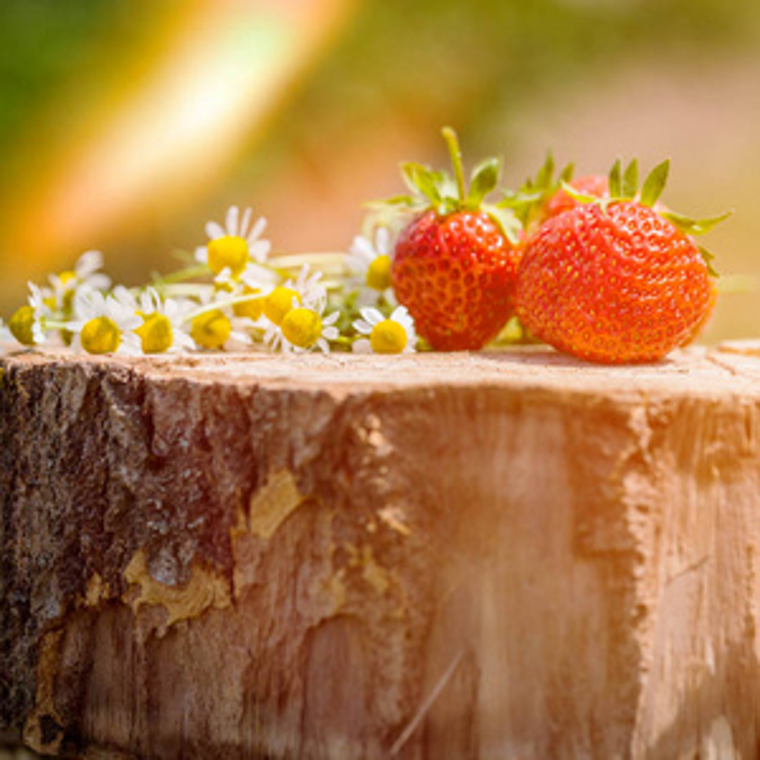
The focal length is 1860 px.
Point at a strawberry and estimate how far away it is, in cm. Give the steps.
Location: (457, 254)
Edge pixels: (449, 130), (459, 348)
Apparent size = sqrt((459 - 449)^2 + (348 - 130)^2) = 218 px
Physical size ≈ 4.9 cm
Distance from the camera = focal length * physical size / apparent size = 1860 * 4.9 / 218 = 41.8 cm
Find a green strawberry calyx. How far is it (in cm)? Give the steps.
Location: (649, 198)
Edge pixels: (563, 183), (708, 231)
Apparent size = sqrt((708 - 563)^2 + (231 - 183)^2) = 153 px
Physical size ≈ 3.3 cm
Distance from the camera = focal length * physical size / apparent size = 1860 * 3.3 / 153 = 40.1 cm
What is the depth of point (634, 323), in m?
0.395
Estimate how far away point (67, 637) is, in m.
0.393
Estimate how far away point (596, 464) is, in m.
0.354
